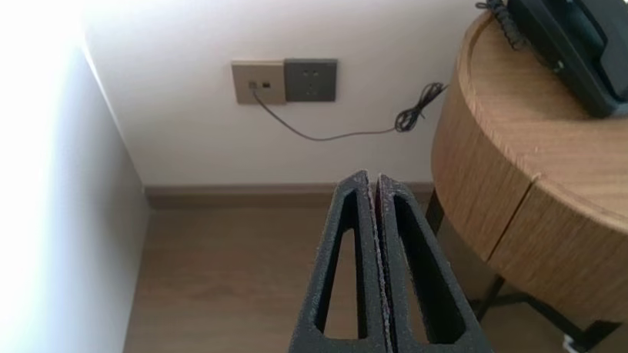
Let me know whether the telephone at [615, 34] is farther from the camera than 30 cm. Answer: yes
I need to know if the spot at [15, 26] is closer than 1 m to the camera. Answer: yes
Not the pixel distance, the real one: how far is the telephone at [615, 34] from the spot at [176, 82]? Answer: approx. 63.4 cm
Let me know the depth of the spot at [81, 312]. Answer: approx. 74.6 cm
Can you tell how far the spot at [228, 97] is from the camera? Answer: approx. 86.7 cm
